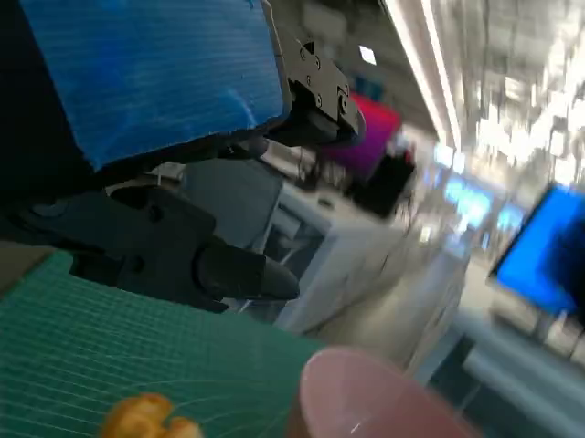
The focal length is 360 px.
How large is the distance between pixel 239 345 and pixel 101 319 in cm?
16.0

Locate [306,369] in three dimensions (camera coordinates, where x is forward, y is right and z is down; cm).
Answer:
(28.7, 1.2, 11.9)

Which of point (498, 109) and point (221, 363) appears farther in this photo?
point (498, 109)

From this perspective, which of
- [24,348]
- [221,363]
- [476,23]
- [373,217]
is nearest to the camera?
[24,348]

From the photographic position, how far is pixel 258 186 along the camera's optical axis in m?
1.133

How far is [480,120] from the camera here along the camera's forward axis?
4.264 meters

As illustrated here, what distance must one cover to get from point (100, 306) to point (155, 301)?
6.7cm

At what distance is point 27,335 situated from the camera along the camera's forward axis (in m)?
0.291

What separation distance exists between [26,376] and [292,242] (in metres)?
1.049

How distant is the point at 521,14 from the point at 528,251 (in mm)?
3568

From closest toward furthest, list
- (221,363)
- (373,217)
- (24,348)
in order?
(24,348) → (221,363) → (373,217)

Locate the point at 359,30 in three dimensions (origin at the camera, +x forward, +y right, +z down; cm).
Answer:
(393.3, 75.6, -211.2)

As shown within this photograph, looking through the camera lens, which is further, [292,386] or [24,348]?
[292,386]

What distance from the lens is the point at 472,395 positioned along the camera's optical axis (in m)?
1.162

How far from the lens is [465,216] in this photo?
149.89 inches

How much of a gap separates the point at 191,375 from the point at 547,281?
109.6 centimetres

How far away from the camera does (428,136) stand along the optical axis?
14.026 ft

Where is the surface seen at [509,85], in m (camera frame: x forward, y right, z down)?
(4.105, 2.525, -1.577)

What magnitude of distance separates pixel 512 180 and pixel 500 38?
158.8cm

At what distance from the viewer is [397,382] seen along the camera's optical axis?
36.2 cm

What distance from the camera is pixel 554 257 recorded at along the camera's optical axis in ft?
3.381

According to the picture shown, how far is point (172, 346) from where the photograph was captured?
1.222 feet

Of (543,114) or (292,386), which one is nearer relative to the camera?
(292,386)
